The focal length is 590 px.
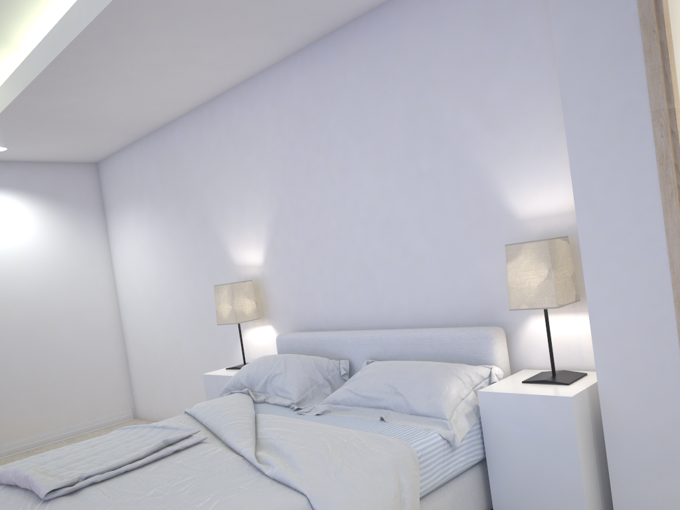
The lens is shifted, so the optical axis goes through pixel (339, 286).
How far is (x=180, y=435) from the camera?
2.50 m

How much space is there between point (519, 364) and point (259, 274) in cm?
198

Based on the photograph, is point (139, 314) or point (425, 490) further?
point (139, 314)

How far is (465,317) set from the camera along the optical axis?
2916 mm

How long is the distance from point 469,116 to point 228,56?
1537 mm

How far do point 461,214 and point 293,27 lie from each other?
4.54 feet

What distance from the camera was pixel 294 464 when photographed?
2.00 metres

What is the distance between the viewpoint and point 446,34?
2.79 m

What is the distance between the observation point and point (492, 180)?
2.72m

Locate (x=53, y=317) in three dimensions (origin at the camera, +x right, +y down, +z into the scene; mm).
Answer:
(-2576, 280, 5286)

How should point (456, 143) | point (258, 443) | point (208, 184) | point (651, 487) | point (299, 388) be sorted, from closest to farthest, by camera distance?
1. point (651, 487)
2. point (258, 443)
3. point (456, 143)
4. point (299, 388)
5. point (208, 184)

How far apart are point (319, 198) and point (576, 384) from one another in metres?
1.87

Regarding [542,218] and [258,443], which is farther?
[542,218]

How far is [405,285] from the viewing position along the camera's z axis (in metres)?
3.16

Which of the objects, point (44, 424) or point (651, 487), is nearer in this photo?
point (651, 487)

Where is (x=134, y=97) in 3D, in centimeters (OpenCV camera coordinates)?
(-137, -127, 393)

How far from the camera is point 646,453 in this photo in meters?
2.10

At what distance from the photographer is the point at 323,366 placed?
3239 mm

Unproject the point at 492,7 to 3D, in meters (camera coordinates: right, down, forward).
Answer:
(0.68, -1.24, 2.61)

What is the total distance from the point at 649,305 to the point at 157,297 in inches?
162

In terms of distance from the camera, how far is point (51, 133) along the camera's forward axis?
14.7 ft

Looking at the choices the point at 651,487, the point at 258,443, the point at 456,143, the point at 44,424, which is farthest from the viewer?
the point at 44,424

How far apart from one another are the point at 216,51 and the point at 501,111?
1.69m
